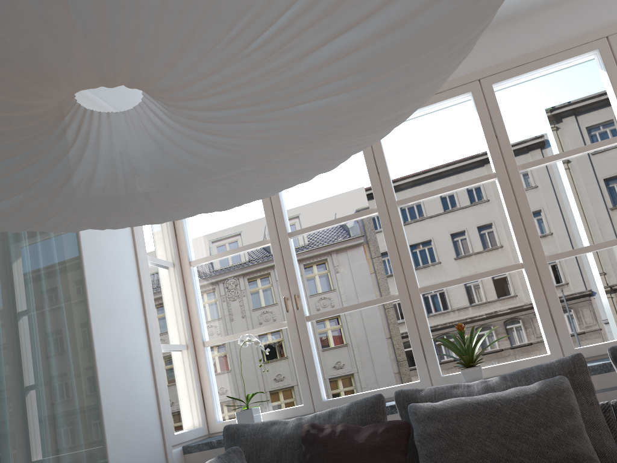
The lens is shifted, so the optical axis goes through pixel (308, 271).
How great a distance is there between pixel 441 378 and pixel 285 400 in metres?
60.2

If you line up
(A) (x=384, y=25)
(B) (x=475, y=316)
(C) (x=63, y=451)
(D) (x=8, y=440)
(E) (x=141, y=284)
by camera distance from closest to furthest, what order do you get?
(A) (x=384, y=25)
(D) (x=8, y=440)
(C) (x=63, y=451)
(E) (x=141, y=284)
(B) (x=475, y=316)

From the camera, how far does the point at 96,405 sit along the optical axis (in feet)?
7.82

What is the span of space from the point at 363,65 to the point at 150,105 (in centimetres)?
38

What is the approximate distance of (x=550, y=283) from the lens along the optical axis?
9.25 ft

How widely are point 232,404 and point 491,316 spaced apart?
30995 mm

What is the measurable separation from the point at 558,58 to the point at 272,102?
8.88 feet

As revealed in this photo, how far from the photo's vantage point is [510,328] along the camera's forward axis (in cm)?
5353

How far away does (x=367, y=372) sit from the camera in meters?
58.8

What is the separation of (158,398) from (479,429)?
1.65m

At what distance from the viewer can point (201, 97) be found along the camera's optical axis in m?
0.82

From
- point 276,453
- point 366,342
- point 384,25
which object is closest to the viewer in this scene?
point 384,25

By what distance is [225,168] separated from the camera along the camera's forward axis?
1.08 metres

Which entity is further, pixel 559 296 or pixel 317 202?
pixel 317 202

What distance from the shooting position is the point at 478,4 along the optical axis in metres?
0.85

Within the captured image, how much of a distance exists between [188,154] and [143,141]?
0.08 m

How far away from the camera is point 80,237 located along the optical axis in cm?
258

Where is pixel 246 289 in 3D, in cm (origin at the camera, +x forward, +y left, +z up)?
(6441, 747, -211)

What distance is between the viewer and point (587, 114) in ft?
157

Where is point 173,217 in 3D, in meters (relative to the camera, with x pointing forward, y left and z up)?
(1.34, 0.34, 0.14)

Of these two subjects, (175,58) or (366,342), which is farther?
(366,342)

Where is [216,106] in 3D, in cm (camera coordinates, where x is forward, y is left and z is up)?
(85, 15, 26)

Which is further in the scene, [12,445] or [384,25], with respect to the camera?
[12,445]
